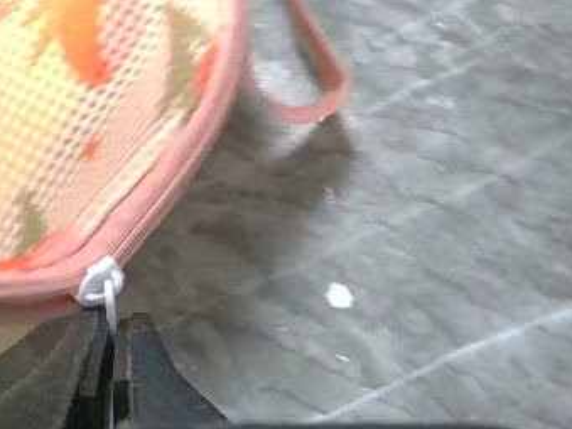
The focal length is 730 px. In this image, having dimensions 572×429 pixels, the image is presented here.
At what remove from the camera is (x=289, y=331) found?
0.204 m

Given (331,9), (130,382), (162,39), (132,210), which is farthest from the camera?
(331,9)

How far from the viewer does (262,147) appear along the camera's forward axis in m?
0.224

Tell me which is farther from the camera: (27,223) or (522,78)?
(522,78)

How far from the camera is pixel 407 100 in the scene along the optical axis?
0.734 ft

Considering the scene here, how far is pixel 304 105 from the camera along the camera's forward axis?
22.6 cm

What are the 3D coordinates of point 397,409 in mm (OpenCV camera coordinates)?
(28, 50, 194)

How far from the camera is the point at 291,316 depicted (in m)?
0.205

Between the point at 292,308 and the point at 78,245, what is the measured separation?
0.078 meters

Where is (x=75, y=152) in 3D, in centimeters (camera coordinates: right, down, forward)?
(-4.9, -1.4, 16.4)

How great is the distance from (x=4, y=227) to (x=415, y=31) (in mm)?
137

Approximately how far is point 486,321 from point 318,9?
0.108 meters

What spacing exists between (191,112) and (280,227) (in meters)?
0.063

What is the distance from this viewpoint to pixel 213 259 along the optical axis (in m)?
0.214

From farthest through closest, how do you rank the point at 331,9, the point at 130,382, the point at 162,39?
the point at 331,9 > the point at 162,39 > the point at 130,382

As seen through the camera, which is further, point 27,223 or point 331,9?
point 331,9

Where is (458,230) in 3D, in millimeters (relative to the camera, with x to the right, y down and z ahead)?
(45, 5, 209)

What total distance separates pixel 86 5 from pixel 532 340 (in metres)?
0.139

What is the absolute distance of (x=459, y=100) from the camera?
0.728 ft

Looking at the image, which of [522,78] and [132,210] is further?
[522,78]

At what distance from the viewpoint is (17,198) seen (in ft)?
0.535

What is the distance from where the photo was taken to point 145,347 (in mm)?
114

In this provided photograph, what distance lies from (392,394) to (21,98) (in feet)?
0.395
